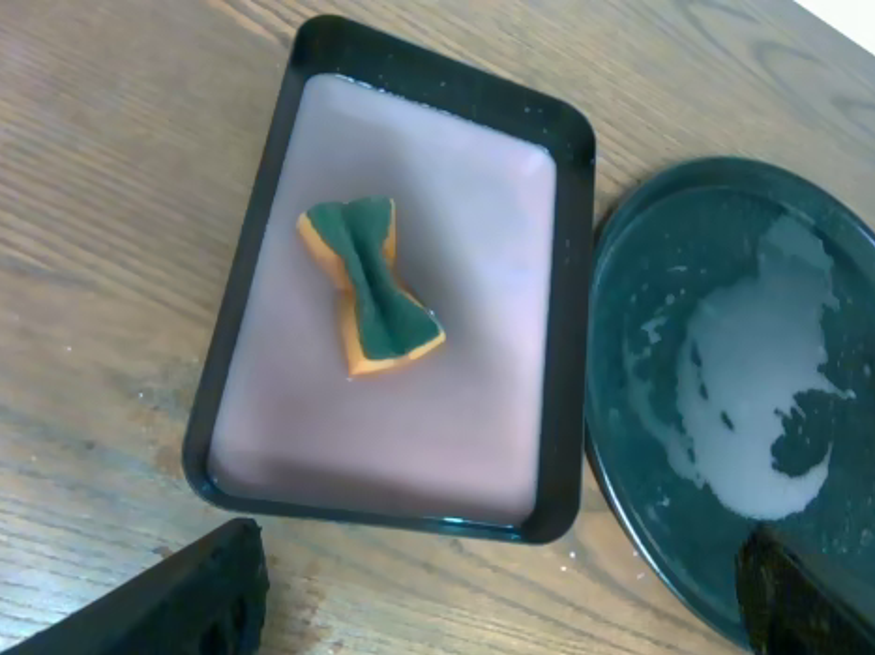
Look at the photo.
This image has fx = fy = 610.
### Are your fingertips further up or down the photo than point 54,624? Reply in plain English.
The fingertips are further up in the photo.

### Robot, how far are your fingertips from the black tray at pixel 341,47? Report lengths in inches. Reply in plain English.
My estimate: 13.4 inches.

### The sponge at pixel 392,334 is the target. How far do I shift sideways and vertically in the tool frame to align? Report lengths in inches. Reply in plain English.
It's 2.2 inches to the left and 2.4 inches down.

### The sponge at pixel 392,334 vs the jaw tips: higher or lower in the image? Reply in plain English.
In the image, the sponge at pixel 392,334 appears higher than the jaw tips.

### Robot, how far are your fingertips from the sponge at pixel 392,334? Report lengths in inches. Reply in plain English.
My estimate: 8.7 inches.

